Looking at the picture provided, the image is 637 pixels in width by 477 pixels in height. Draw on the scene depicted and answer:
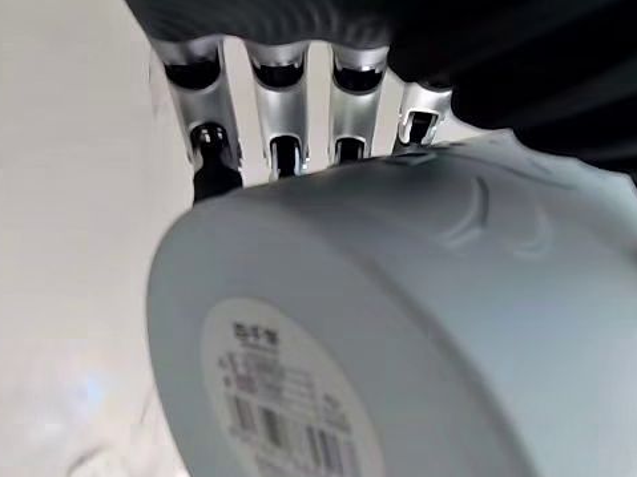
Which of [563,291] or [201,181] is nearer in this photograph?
[563,291]

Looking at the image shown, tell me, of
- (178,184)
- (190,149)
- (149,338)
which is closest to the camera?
(149,338)

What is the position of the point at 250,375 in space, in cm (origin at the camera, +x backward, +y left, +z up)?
(-7.8, 1.3, -2.6)

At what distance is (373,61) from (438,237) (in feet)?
0.26

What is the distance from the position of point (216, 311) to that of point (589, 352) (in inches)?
2.55

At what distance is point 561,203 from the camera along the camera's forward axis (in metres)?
0.08

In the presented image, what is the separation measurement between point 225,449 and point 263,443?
14mm

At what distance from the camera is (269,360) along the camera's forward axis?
2.89 inches

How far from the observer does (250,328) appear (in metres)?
0.07

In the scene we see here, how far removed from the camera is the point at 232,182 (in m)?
0.14

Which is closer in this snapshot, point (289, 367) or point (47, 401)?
point (289, 367)

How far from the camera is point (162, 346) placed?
0.10 meters

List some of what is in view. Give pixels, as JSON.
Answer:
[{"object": "white barcode sticker", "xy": [289, 420]}]

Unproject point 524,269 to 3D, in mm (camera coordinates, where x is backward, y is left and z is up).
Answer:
(-64, -33, -5)

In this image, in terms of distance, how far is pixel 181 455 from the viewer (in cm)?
10.3

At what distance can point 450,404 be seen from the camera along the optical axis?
0.176 ft

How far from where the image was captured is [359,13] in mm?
70

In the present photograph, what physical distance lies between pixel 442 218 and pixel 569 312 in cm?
2.6
